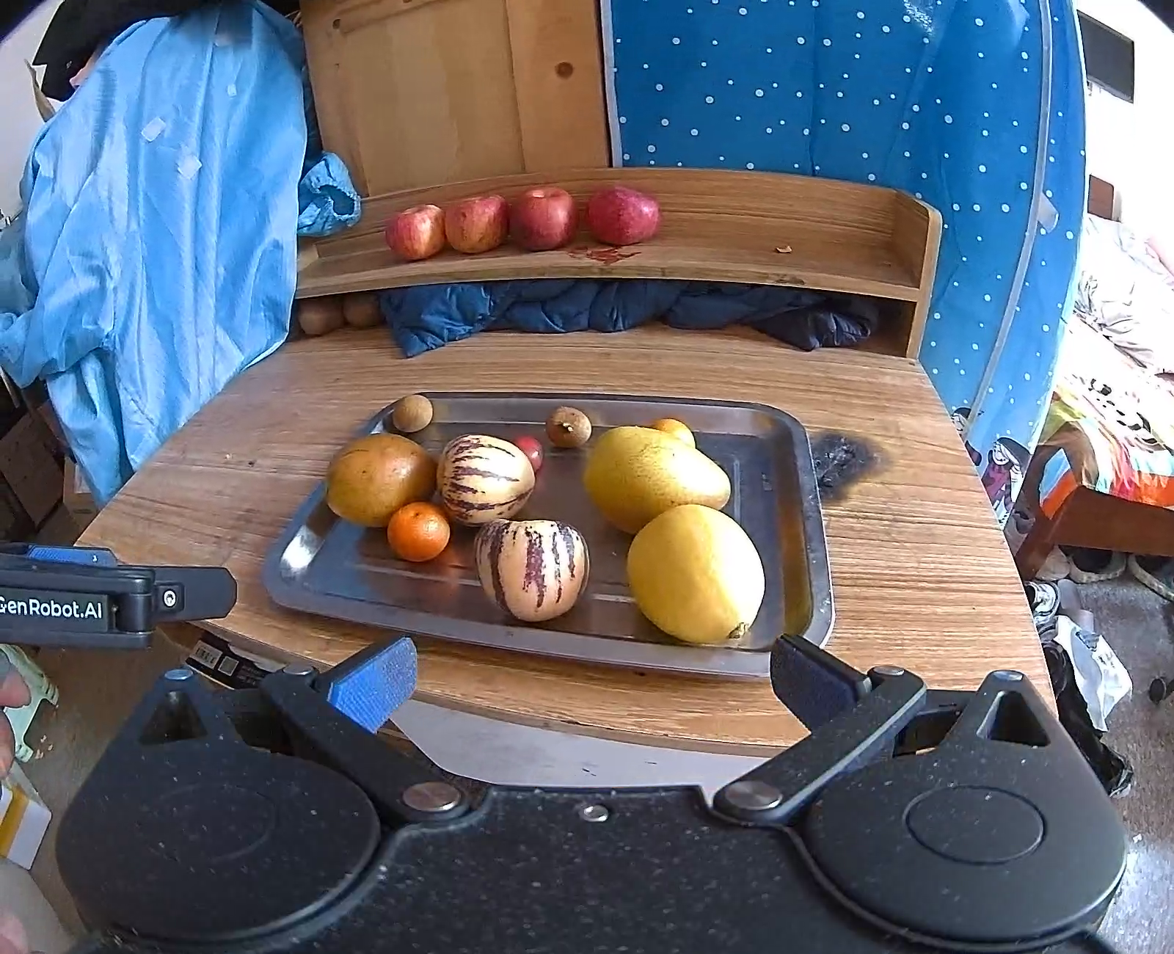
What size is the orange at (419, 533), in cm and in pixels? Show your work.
Actual span ≈ 3.1 cm
Endpoints: (405, 506), (432, 558)
Apparent span = √((432 - 405)² + (558 - 506)²) = 59 px
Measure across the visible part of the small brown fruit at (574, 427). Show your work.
Actual span ≈ 2.9 cm
Endpoints: (546, 427), (591, 427)
Apparent span = 591 - 546 = 45 px
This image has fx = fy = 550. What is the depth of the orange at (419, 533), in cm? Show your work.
Depth = focal length × actual span / apparent span = 550 × 3.1 / 59 = 28.9 cm
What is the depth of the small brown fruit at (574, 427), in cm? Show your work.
Depth = focal length × actual span / apparent span = 550 × 2.9 / 45 = 35.4 cm
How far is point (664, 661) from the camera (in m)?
0.219
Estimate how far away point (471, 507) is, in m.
0.281
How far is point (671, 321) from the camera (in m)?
0.482
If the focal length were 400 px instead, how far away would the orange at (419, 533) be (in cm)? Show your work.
Depth = focal length × actual span / apparent span = 400 × 3.1 / 59 = 21.0 cm
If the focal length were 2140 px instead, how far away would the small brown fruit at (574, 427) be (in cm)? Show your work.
Depth = focal length × actual span / apparent span = 2140 × 2.9 / 45 = 137.9 cm
